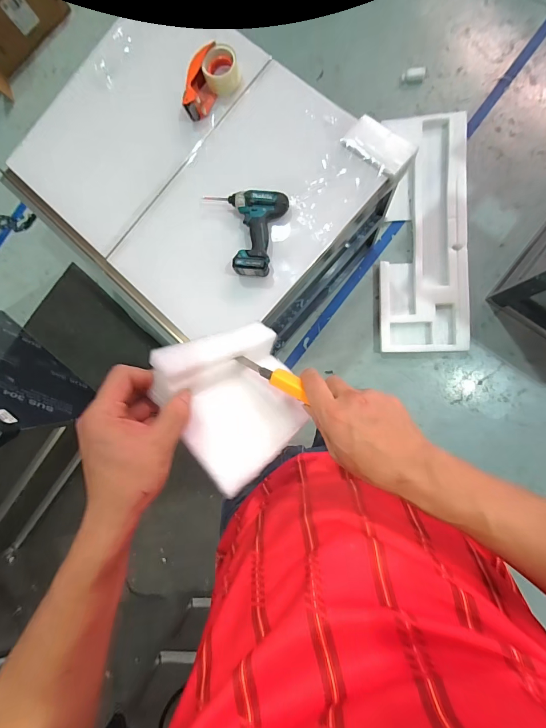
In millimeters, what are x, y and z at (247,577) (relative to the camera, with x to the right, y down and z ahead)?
(-25, 206, 321)

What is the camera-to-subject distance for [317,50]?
49.84 inches

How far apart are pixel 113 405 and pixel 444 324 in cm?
125.9

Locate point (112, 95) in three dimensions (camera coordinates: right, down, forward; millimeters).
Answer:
(-429, -720, 892)

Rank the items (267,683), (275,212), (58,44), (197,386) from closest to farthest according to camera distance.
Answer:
(267,683) < (197,386) < (275,212) < (58,44)

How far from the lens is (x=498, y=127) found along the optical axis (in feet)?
4.034

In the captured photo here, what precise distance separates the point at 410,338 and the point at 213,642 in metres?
1.213

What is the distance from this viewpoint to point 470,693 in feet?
0.615

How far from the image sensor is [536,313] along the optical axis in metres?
1.184

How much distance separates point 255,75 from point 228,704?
1.116 meters

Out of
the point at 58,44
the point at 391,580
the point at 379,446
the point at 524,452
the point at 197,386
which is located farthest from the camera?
the point at 58,44

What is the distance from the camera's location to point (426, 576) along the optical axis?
0.896 ft

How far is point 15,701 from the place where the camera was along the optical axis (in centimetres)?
25.2

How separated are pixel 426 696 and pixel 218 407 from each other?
26.8cm

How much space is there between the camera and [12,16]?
123.3cm

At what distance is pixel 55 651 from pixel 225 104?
1.054 meters

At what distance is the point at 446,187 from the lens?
1249 millimetres

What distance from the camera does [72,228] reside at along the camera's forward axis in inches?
34.73

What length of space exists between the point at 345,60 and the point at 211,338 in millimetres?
1475

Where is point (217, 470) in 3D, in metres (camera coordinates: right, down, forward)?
(-0.054, 0.102, 0.321)

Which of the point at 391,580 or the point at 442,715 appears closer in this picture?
the point at 442,715

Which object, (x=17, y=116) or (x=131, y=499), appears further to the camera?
(x=17, y=116)

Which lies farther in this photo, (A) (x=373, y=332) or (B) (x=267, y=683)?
(A) (x=373, y=332)
